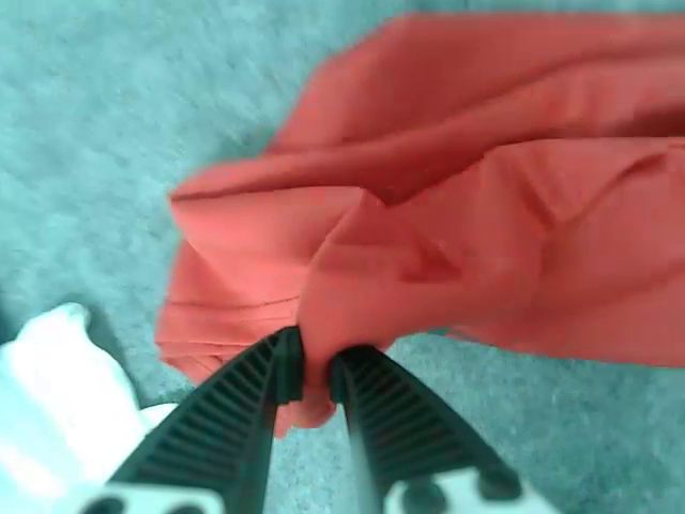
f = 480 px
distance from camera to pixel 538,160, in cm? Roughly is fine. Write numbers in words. Seventeen centimetres.
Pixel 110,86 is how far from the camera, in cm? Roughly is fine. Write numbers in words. Twenty-three centimetres.
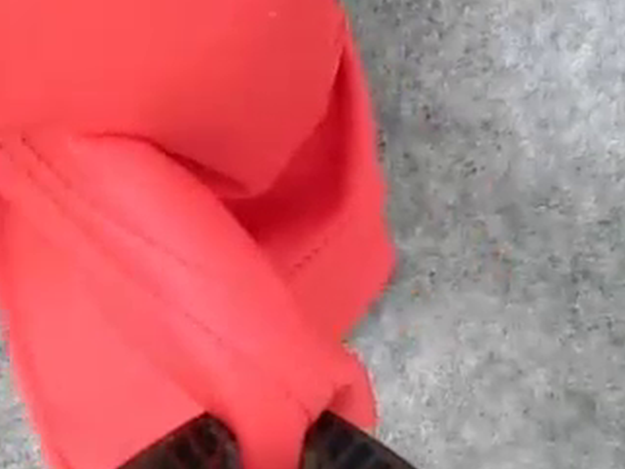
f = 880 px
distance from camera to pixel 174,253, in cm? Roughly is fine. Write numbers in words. Thirteen centimetres.
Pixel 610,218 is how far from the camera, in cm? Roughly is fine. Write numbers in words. Twenty-three centimetres.
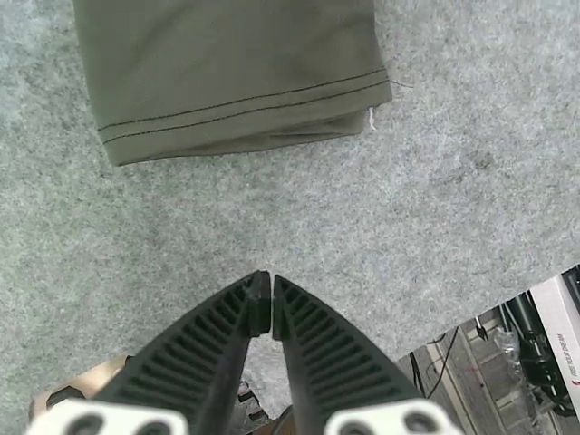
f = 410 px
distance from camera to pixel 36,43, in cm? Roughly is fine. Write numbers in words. Twenty-two centimetres.
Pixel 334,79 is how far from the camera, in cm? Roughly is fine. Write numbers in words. Twenty-three centimetres.
